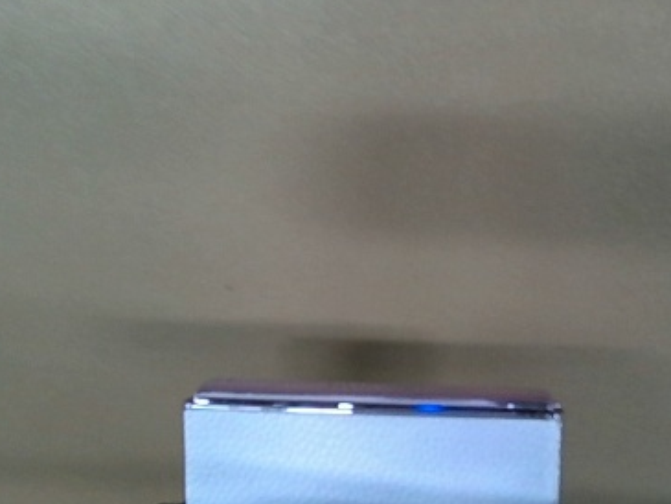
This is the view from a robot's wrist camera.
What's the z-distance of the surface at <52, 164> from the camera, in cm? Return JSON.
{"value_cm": 18.9}
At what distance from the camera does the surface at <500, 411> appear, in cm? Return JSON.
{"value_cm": 13.2}
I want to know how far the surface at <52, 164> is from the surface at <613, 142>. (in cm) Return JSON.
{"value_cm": 14.0}
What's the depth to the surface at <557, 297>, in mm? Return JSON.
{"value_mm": 180}
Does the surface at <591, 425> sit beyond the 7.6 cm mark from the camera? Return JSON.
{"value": true}
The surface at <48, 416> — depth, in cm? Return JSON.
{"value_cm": 20.7}
